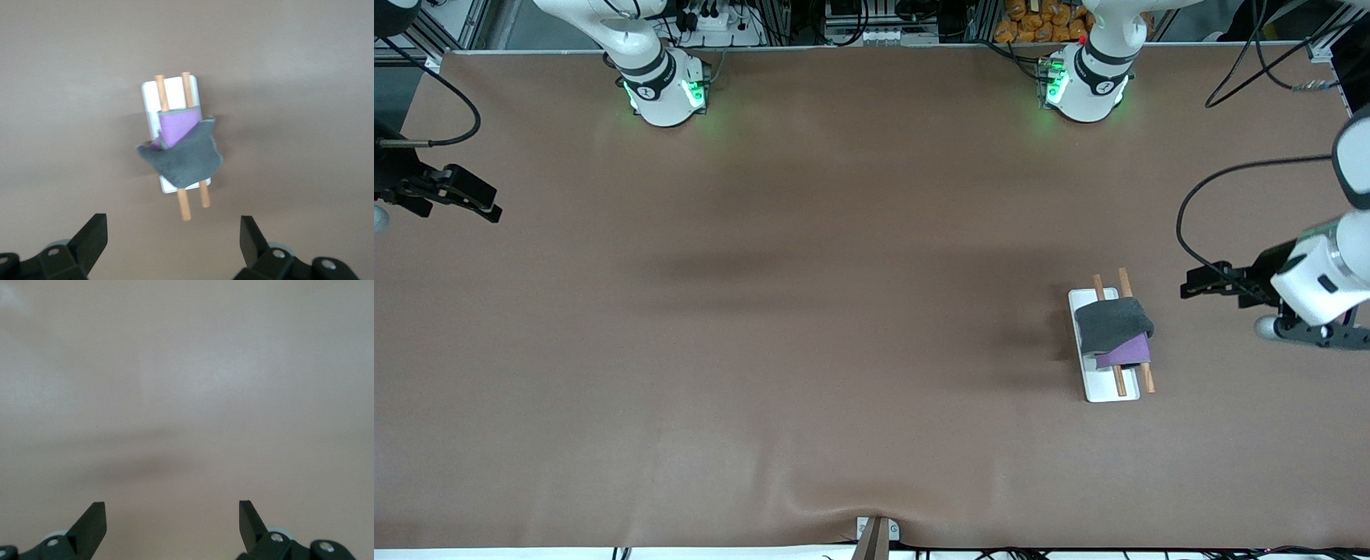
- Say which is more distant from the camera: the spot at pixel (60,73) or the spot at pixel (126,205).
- Of the spot at pixel (60,73) and the spot at pixel (126,205), the camera is farther from the spot at pixel (126,205).
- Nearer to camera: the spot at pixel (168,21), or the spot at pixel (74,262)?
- Between the spot at pixel (168,21) and the spot at pixel (74,262), the one closer to the camera is the spot at pixel (74,262).
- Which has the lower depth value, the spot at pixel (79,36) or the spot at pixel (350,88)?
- Of the spot at pixel (79,36) and the spot at pixel (350,88), the lower depth value goes to the spot at pixel (79,36).
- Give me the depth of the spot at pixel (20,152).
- From the look of it, the spot at pixel (20,152) is 18.0 in from the camera.
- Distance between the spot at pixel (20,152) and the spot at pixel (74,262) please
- A straight line from the spot at pixel (20,152) to the spot at pixel (74,262) would be 18.1 in long.
